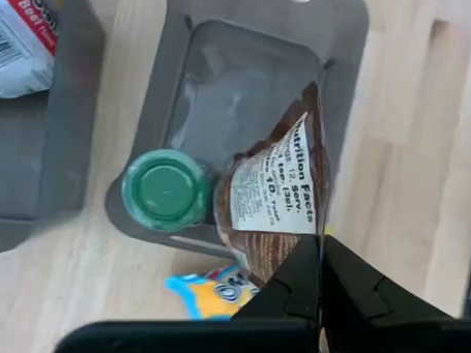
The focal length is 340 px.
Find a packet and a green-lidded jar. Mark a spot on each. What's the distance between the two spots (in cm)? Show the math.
Packet: pixel (280, 189), depth ≈ 11.9 cm
Green-lidded jar: pixel (164, 189), depth ≈ 17.7 cm
Offset in the image plane ≈ 6.2 cm
Depth offset = 17.7 - 11.9 = 5.8 cm
Straight-line distance = sqrt(offset in the image plane^2 + depth offset^2) = sqrt(6.2^2 + 5.8^2) = 8.5 cm
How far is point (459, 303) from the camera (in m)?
0.325
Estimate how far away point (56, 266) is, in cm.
26.9
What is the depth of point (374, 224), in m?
0.314
